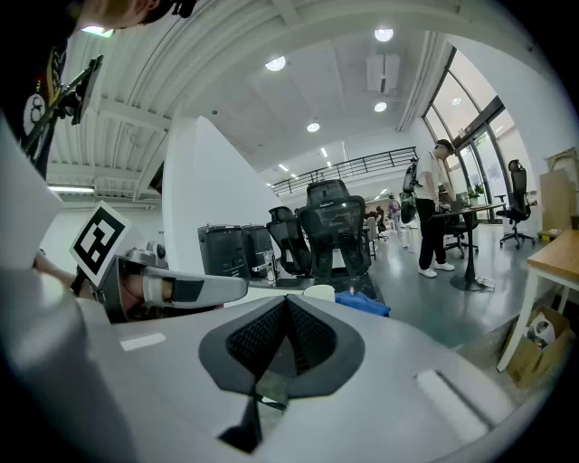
the spot at <270, 102> observed depth: 12.0 ft.
lens-to-spot at <220, 109> distance: 11.3 ft.
the spot at <298, 123> camera distance: 15.0 ft.
further back: the spot at <283, 216> or the spot at <242, 131>: The spot at <242, 131>.
camera range to the spot at <212, 322>: 0.2 ft.
the spot at <324, 155> depth from viewpoint: 18.7 ft.
direct distance the spot at <270, 102>–the spot at <242, 131>: 5.2 ft.
est. distance the spot at <283, 216> to the spot at <298, 123>: 16.7 ft.
